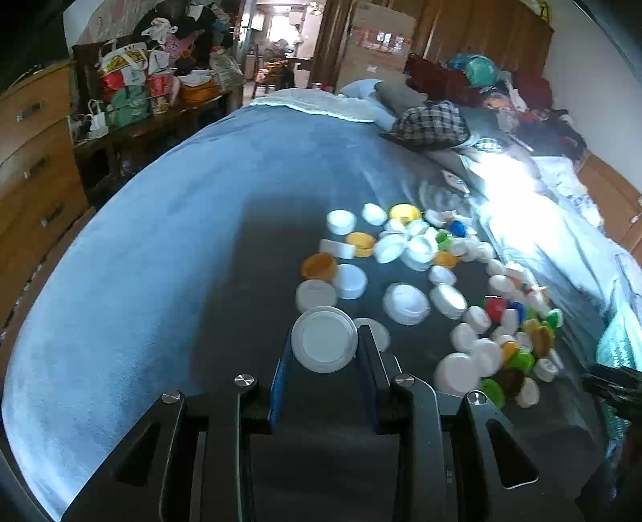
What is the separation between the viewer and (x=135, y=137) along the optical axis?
2.122ft

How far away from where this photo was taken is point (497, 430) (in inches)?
1.87

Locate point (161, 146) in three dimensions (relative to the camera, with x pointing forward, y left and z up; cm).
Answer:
(84.3, 72.9, 57.0)

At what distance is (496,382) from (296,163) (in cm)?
38.5

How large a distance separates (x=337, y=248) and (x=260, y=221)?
0.286 ft

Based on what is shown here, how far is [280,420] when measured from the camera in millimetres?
127

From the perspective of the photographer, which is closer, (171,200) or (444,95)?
(171,200)

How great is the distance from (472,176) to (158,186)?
70.7 centimetres

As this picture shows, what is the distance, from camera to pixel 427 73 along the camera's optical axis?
105.4cm

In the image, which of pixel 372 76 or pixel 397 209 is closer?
pixel 397 209

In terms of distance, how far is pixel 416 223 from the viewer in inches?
11.28

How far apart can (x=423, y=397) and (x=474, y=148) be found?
824mm

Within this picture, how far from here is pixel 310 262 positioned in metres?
0.211

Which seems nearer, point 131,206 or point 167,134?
point 131,206

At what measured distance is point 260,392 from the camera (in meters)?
0.074

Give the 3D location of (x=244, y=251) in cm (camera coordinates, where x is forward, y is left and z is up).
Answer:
(21.2, 6.9, 1.8)

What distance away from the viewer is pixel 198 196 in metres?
0.253

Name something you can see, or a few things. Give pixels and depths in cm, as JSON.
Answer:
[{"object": "large flat white lid", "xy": [324, 339], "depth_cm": 11.1}]
